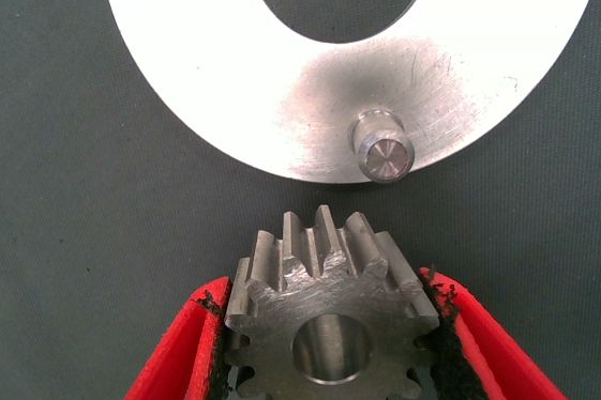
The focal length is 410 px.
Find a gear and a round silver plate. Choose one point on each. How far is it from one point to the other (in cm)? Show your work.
Gear: at (329, 312), depth ~ 7.6 cm
Round silver plate: at (276, 96), depth ~ 12.4 cm
Offset across the image ~ 5.0 cm
Depth offset = 12.4 - 7.6 = 4.8 cm
Distance = sqrt(offset across the image**2 + depth offset**2) = sqrt(5.0**2 + 4.8**2) = 6.9 cm
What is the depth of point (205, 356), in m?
0.069
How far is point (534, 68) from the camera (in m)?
0.115
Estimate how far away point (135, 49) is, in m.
0.121
